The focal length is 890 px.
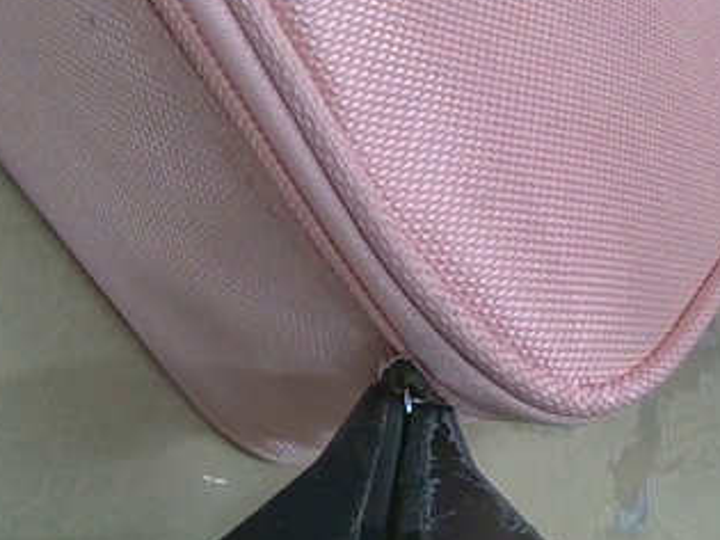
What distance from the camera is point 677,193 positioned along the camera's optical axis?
0.538 ft

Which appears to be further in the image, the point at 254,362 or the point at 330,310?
the point at 254,362

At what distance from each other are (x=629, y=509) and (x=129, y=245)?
181mm

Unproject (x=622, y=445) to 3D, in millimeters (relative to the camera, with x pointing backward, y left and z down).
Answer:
(-278, -84, 56)

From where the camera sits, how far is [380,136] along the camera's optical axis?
124 mm

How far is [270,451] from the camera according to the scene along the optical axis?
0.195 m

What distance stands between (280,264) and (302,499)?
5.2 cm

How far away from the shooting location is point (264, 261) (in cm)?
14.6

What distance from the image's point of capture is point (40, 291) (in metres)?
0.184

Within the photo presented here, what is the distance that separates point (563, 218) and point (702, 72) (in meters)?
0.064

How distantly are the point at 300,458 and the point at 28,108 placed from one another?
90 mm

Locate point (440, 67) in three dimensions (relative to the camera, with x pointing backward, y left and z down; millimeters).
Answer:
(-133, -12, -30)

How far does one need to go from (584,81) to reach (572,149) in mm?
15

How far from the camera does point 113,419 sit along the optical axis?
0.186 meters

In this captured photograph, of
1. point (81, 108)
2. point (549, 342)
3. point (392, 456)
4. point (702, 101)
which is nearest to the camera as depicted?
point (392, 456)

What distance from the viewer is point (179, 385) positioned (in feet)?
0.637

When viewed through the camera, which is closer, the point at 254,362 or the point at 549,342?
the point at 549,342

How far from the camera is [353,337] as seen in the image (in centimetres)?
14.4

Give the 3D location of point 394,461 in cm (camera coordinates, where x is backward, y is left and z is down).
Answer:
(-11.1, -0.4, 2.4)

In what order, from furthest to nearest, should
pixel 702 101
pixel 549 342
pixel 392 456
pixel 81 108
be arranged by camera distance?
pixel 702 101 > pixel 81 108 > pixel 549 342 > pixel 392 456

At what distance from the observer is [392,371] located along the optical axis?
5.40 inches

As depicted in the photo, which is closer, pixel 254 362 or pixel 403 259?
pixel 403 259

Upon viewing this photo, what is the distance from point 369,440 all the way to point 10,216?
4.02 inches
